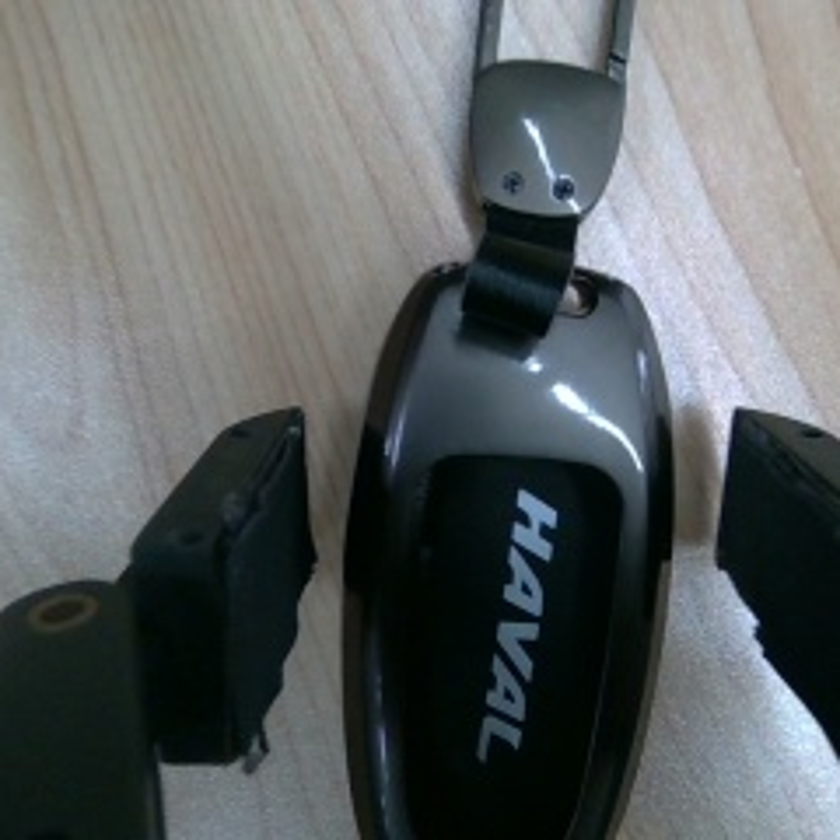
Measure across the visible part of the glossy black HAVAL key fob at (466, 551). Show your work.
Physical span ~ 3.7 cm
Opposite edges: (348, 551), (666, 551)
Span in the image = 666 - 348 = 318 px
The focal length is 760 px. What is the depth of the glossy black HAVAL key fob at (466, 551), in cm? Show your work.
Distance from the camera = focal length * physical span / span in the image = 760 * 3.7 / 318 = 8.8 cm
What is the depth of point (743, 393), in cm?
11.1
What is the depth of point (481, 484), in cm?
9.5
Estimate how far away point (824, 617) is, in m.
0.073
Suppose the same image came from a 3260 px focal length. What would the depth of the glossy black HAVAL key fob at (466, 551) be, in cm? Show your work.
Distance from the camera = focal length * physical span / span in the image = 3260 * 3.7 / 318 = 37.9 cm
